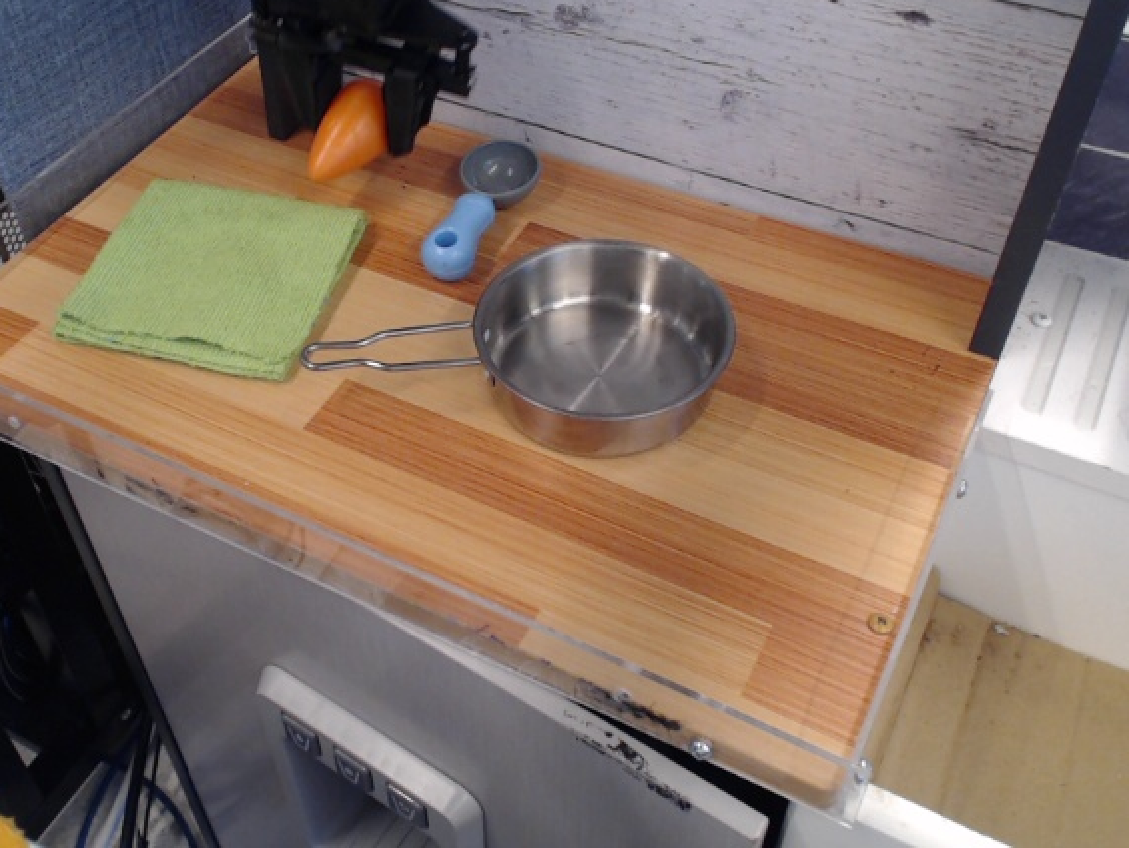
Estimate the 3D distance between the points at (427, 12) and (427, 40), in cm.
1.8
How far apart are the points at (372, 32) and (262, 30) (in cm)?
6.0
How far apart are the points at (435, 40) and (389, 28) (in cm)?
2.0
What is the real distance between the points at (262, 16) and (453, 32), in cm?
8.8
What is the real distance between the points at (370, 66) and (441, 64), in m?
0.032
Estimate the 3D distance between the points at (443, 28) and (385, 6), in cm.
2.6
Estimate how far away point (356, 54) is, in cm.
52.1
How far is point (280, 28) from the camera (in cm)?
52.5
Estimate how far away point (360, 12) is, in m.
0.494
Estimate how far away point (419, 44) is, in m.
0.500
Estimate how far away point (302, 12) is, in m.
0.507
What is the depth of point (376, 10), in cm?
49.0
